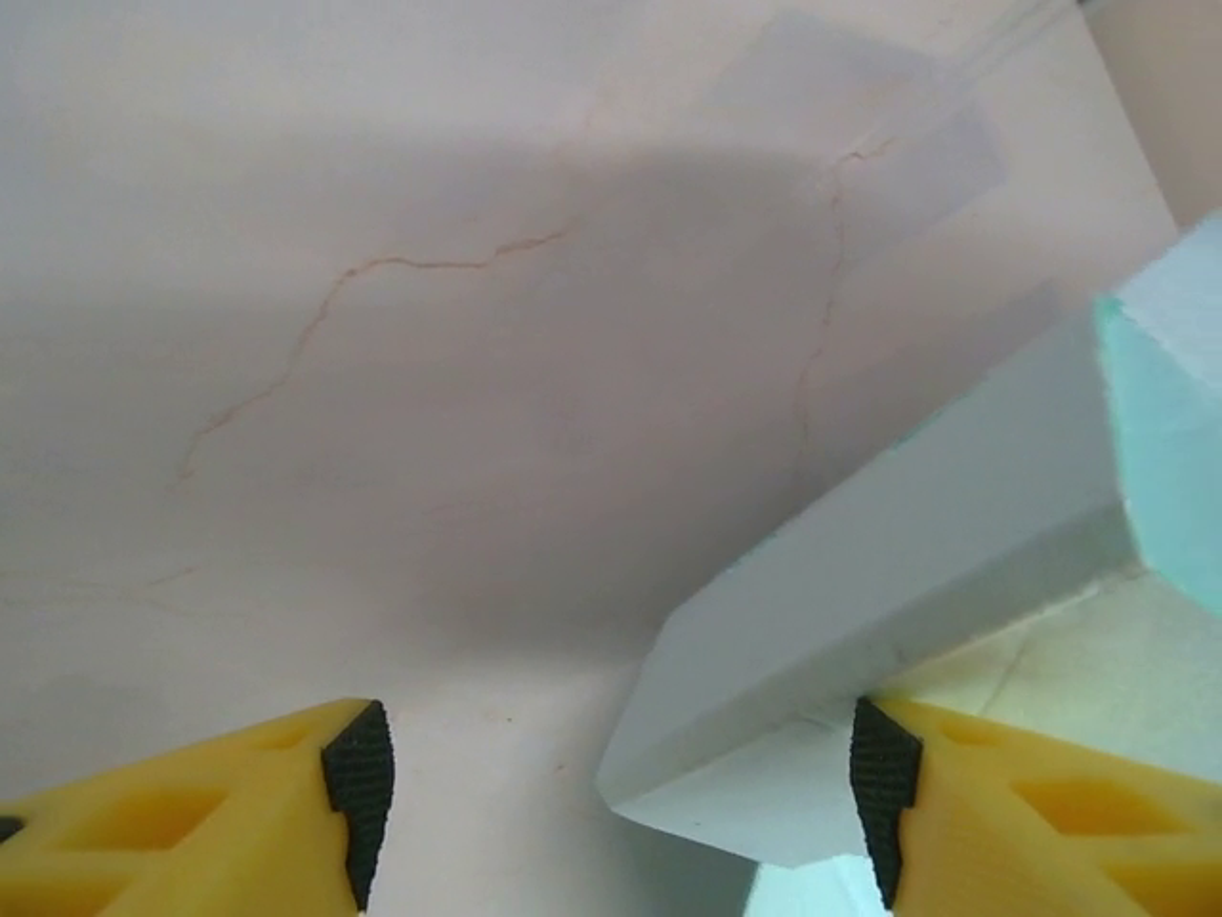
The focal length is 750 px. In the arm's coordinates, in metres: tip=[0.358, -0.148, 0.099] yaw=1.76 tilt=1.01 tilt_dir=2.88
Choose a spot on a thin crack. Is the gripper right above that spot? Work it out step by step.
Thin crack: at (520, 247)
Where the gripper would land: (403, 759)
Offset right in the picture ≈ 0.017 m
Offset up in the picture ≈ 0.136 m
Picture right, in the arm's axes = (cos(yaw), sin(yaw)) = (cos(1.76), sin(1.76)) = (-0.188, 0.982)
Picture up, in the arm's axes = (-sin(yaw), cos(yaw)) = (-0.982, -0.188)
Move = offset right * picture right + offset up * picture up = 0.017 * (-0.188, 0.982) + 0.136 * (-0.982, -0.188) = (-0.137, -0.009) m
Goal = tip + move = (0.358, -0.148) + (-0.137, -0.009) = (0.221, -0.157) m
Length of the move = sqrt((-0.137)^2 + (-0.009)^2) = 0.137 m
Lined up (within 0.02 m)? 0.137 >= 0.02, so no
